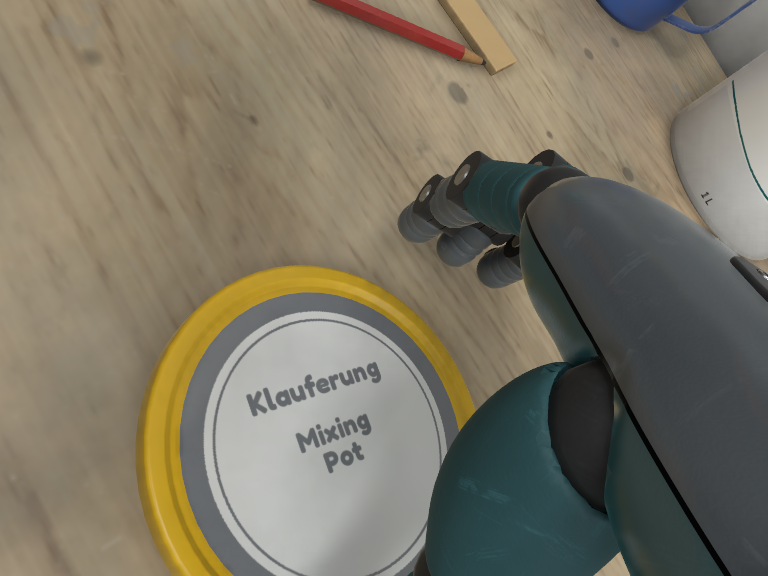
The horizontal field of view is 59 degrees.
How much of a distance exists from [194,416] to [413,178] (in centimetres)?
14.0

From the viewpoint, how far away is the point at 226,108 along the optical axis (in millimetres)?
239

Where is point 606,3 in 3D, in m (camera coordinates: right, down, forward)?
(0.142, -0.181, 0.434)

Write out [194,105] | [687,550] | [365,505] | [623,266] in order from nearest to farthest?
[687,550] → [623,266] → [365,505] → [194,105]

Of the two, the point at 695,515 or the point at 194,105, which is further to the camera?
the point at 194,105

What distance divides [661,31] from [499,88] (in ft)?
0.698

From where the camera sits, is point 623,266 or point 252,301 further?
point 252,301

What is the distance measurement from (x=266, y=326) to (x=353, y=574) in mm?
76

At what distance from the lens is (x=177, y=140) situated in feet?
0.732

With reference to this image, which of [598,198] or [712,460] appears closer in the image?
[712,460]

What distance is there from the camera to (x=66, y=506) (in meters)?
0.167

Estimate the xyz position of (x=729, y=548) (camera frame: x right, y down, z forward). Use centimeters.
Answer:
(3.6, 2.7, 7.1)

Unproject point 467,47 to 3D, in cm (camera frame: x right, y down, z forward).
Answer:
(4.1, -11.9, 33.7)

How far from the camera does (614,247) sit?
108 mm

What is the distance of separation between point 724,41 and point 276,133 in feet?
1.379

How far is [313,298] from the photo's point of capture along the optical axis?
0.221 metres

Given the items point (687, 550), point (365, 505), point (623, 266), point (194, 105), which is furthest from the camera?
point (194, 105)

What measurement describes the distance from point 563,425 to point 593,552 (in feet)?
0.066

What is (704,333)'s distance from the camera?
0.289 feet

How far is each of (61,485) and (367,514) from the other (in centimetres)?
8.5

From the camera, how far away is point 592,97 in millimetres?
389

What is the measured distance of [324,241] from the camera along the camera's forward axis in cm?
24.2

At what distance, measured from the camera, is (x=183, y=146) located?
8.80 inches
